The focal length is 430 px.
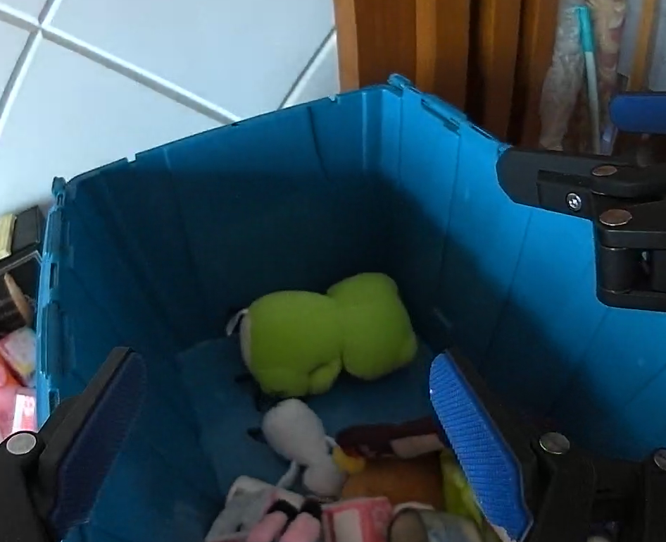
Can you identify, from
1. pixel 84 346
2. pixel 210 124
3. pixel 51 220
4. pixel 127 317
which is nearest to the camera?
pixel 84 346

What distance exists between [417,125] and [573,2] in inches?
26.09

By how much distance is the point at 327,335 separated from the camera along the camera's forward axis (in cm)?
49.4

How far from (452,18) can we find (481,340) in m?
0.484

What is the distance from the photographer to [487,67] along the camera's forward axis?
694mm

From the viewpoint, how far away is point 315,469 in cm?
40.7

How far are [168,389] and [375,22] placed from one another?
576 mm

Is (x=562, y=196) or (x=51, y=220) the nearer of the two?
(x=562, y=196)

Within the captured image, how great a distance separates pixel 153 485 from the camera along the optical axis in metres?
0.268

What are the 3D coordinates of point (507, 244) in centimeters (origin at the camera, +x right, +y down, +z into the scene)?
(16.3, -2.2, 38.2)

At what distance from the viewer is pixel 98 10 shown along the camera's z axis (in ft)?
1.481

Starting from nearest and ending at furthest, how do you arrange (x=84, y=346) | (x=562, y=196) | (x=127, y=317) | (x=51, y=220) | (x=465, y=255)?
(x=562, y=196) < (x=84, y=346) < (x=51, y=220) < (x=127, y=317) < (x=465, y=255)

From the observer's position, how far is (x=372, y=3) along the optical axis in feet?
1.798

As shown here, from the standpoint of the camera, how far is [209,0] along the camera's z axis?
0.527m

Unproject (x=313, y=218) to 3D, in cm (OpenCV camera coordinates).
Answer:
(-2.4, -6.5, 54.3)

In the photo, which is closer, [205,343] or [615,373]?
[615,373]

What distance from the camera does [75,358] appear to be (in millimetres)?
239

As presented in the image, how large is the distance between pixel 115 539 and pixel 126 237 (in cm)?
34.6

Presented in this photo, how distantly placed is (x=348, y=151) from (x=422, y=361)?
28.4cm

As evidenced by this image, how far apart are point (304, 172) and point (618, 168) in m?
0.429

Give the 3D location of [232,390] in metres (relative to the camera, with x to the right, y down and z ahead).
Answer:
(-0.128, 0.158, 0.540)

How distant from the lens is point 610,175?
92mm

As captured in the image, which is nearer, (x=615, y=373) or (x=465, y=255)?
(x=615, y=373)
